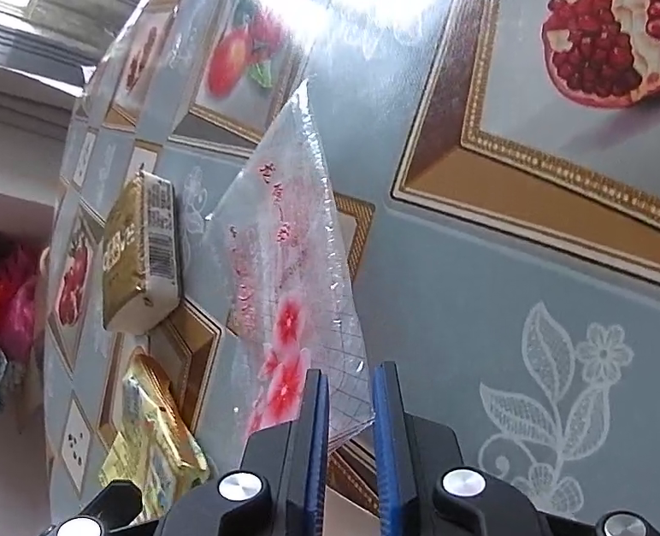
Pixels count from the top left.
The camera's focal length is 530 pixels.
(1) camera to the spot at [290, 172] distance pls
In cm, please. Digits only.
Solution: 19.5
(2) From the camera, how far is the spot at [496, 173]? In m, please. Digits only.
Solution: 0.135
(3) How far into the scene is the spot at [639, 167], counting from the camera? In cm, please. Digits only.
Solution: 10.5
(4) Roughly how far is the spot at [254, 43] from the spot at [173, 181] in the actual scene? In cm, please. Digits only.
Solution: 9.4
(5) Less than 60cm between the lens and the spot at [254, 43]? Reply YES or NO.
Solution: YES
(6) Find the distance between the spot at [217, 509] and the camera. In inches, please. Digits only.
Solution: 2.9
